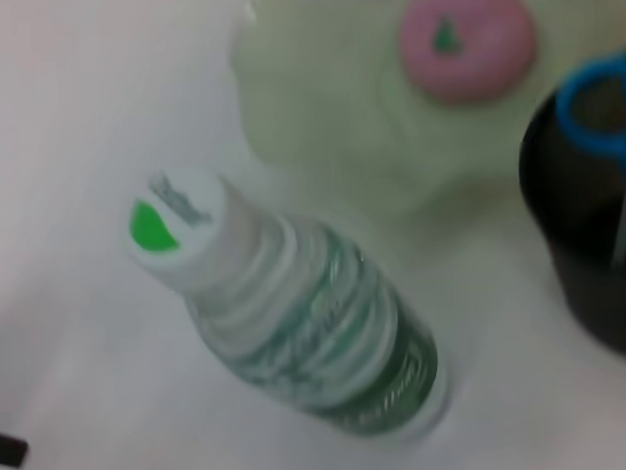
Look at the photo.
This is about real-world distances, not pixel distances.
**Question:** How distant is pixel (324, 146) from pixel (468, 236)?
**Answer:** 8.9 cm

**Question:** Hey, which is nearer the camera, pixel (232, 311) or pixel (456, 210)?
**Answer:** pixel (232, 311)

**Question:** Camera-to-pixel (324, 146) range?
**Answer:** 39.1 cm

